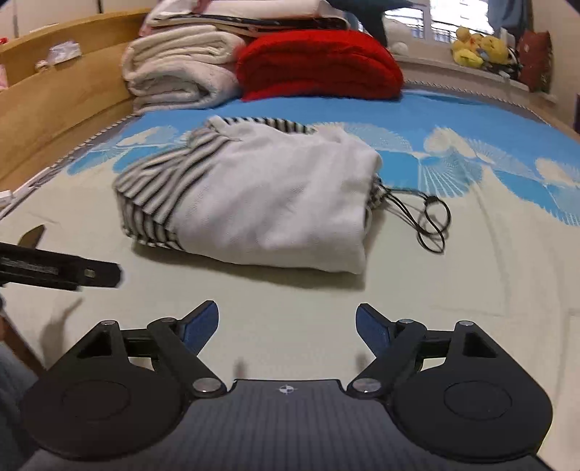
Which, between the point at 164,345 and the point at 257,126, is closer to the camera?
the point at 164,345

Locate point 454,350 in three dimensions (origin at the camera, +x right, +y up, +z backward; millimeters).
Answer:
(50, -33, -66)

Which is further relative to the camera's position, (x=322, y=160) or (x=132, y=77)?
(x=132, y=77)

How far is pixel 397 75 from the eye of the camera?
2.403 ft

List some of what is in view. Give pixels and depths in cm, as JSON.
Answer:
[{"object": "folded cream blanket", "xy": [181, 76], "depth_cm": 85.6}, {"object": "red blanket", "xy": [318, 65], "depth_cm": 74.9}, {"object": "black drawstring", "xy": [427, 220], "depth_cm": 29.3}]

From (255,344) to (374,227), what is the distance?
184mm

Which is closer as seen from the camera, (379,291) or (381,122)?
(379,291)

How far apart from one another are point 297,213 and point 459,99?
3.357ft

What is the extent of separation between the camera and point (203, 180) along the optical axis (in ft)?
0.85

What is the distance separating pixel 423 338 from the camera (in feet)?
0.26

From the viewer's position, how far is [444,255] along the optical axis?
25.3 centimetres

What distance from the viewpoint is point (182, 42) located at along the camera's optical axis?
0.82 meters

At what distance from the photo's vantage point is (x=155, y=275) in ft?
0.91

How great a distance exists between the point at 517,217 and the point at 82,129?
4.683ft

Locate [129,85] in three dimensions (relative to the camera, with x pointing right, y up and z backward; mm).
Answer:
(-736, 728, -942)

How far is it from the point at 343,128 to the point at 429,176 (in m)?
0.28

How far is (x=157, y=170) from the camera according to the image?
0.28 meters

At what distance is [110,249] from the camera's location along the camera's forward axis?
1.067 feet
